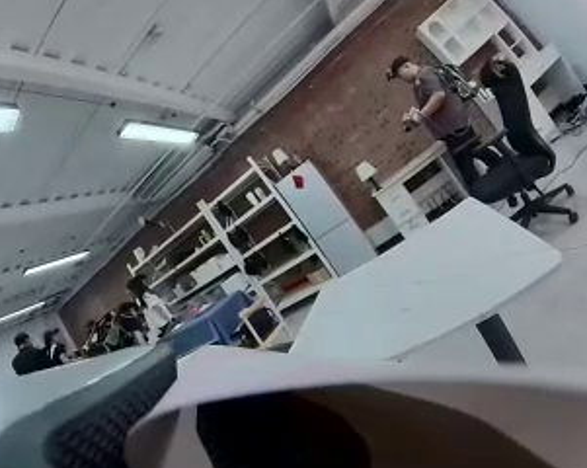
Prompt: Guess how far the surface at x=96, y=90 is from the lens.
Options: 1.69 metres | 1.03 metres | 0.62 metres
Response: 1.69 metres

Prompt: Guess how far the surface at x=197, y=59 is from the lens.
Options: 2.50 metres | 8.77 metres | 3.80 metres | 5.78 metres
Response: 2.50 metres

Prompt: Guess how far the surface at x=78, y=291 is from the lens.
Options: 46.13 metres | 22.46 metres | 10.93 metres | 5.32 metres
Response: 5.32 metres

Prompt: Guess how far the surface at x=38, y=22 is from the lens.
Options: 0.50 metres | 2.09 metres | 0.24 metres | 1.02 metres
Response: 1.02 metres

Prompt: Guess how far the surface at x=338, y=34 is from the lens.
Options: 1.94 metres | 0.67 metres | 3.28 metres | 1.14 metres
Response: 3.28 metres

